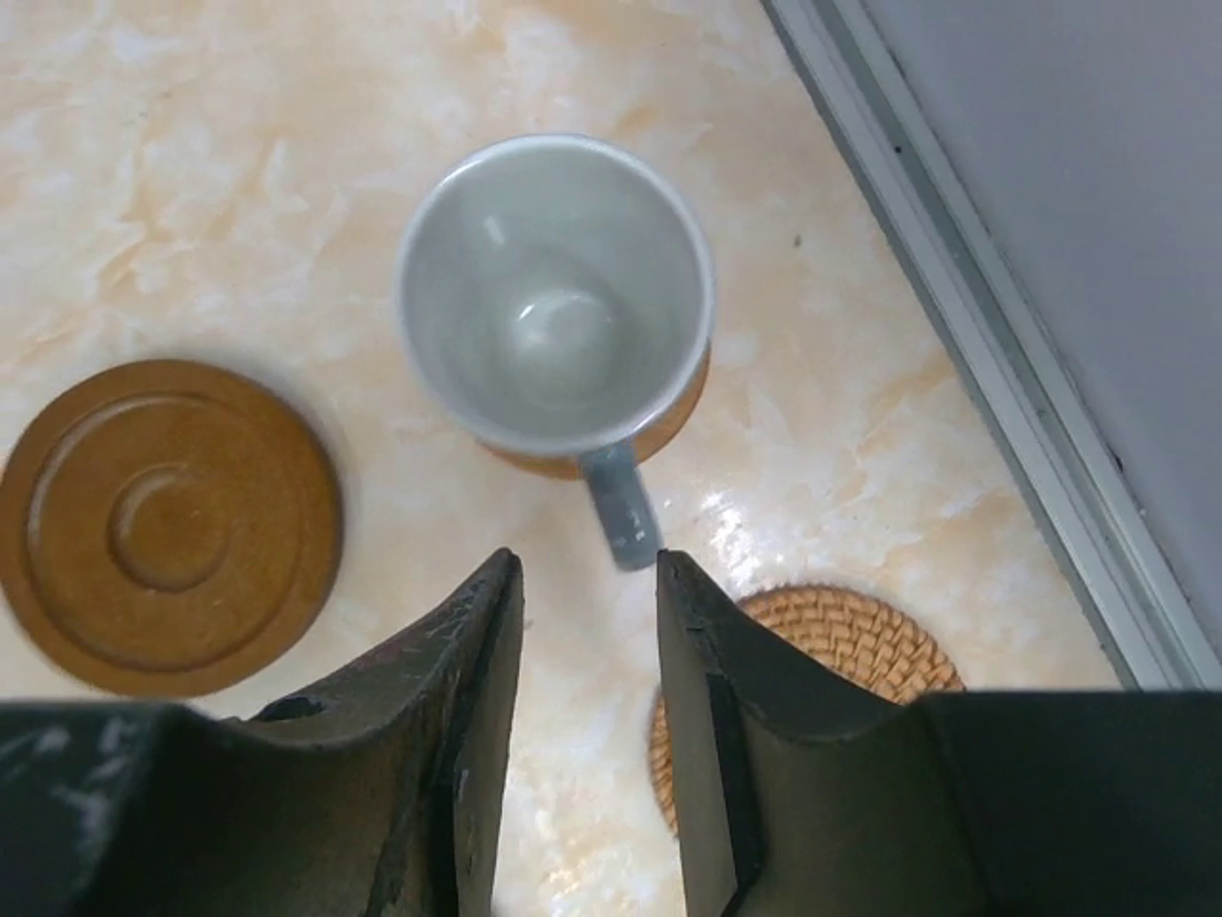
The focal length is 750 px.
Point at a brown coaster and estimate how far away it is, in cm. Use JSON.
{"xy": [172, 535], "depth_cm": 24.2}
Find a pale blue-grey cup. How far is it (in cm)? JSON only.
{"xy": [579, 214], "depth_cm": 17.6}
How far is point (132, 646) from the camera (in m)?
0.238
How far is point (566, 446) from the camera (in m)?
0.153
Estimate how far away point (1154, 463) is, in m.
0.251
